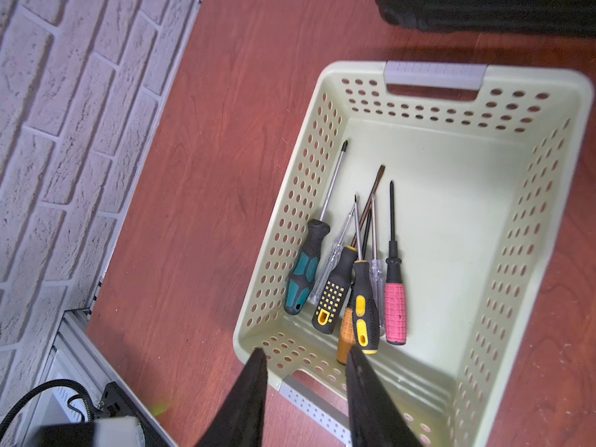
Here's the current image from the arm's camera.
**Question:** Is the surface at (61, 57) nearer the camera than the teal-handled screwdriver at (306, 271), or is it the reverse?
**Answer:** The teal-handled screwdriver at (306, 271)

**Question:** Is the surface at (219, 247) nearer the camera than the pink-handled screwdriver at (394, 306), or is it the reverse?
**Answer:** The pink-handled screwdriver at (394, 306)

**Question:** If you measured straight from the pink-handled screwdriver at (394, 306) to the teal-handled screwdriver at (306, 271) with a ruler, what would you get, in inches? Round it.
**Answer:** About 4 in

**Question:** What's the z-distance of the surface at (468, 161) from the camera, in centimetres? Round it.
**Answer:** About 25 cm

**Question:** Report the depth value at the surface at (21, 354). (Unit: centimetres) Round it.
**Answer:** About 54 cm

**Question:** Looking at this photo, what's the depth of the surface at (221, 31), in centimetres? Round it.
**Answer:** About 47 cm

